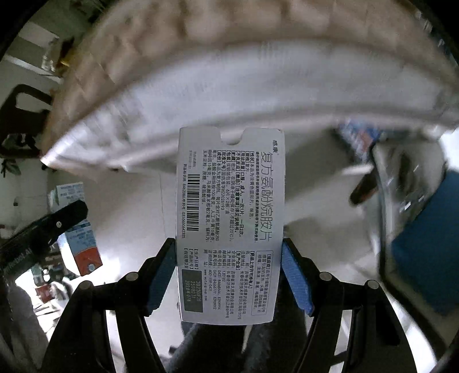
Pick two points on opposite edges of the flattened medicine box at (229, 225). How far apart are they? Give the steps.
Actual span: about 7.5 cm
Opposite edges: (175, 224), (282, 227)
Span in pixels = sqrt((282 - 175)^2 + (227 - 224)^2) = 107 px
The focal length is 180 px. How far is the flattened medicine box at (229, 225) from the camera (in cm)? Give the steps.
Depth = focal length * actual span / span in pixels = 180 * 7.5 / 107 = 12.6 cm
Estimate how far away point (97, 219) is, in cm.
103.9
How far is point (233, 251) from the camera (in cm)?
11.7
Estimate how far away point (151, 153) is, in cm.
27.4
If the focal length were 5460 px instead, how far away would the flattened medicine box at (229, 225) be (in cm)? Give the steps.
Depth = focal length * actual span / span in pixels = 5460 * 7.5 / 107 = 382.7 cm
